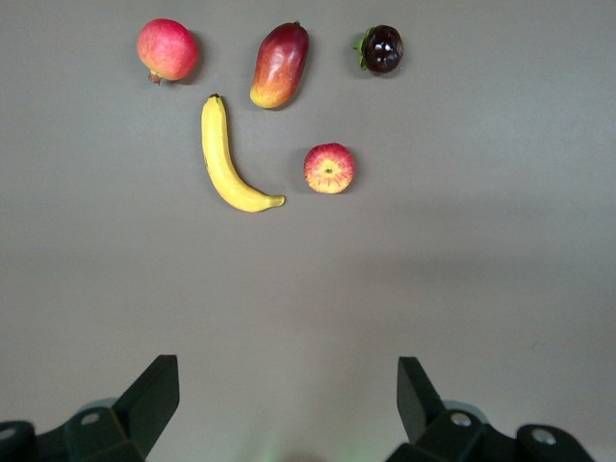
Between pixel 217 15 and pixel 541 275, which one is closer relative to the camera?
pixel 217 15

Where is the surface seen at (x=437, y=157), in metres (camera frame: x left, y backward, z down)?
(-0.196, -0.579, -0.121)

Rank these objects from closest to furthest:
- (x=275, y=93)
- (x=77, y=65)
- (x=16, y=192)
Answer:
(x=275, y=93) < (x=77, y=65) < (x=16, y=192)

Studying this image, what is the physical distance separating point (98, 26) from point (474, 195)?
0.637m

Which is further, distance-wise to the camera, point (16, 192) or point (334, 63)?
point (16, 192)

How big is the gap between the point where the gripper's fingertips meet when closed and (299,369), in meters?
0.528

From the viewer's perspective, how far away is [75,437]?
9.6cm

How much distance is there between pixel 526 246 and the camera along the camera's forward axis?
59.8cm

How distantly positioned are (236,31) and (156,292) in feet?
1.459

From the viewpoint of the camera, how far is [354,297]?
2.070 ft

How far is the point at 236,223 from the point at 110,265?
23.6 centimetres

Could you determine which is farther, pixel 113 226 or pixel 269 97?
pixel 113 226

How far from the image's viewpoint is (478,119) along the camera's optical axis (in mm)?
564

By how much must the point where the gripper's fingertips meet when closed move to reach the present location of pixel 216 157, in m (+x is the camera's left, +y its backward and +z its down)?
(0.132, -0.393, -0.179)

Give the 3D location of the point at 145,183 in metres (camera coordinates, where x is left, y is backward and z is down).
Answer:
(0.272, -0.611, -0.085)

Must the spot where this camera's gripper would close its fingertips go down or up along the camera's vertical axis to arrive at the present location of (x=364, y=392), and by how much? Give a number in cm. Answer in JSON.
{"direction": "down", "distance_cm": 21.9}

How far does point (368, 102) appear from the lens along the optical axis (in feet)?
1.864

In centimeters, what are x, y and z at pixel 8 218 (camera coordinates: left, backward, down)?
(51.9, -63.3, -2.8)

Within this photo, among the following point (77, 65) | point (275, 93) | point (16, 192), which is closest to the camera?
point (275, 93)

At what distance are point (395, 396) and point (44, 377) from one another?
2.132 feet

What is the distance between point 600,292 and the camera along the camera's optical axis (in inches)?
23.90

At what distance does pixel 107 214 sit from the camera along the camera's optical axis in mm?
624

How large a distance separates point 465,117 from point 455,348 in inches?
15.04

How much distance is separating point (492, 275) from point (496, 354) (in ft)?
0.469

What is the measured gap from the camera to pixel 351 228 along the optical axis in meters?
0.608

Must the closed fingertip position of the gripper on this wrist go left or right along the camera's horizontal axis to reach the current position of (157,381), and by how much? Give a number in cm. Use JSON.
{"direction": "left", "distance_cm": 4.3}

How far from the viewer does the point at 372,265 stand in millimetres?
618
